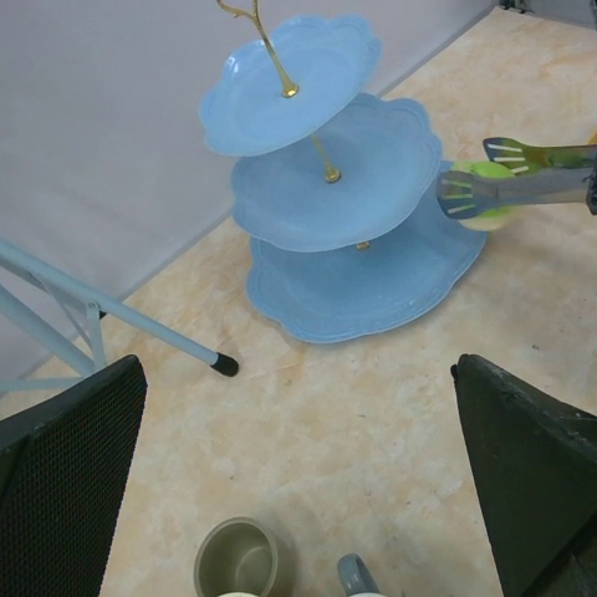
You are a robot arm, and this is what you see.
<question>Is 30 inches more than the distance from the fingertips to the light-blue cake stand at 398,245? Yes or no?</question>
<answer>yes</answer>
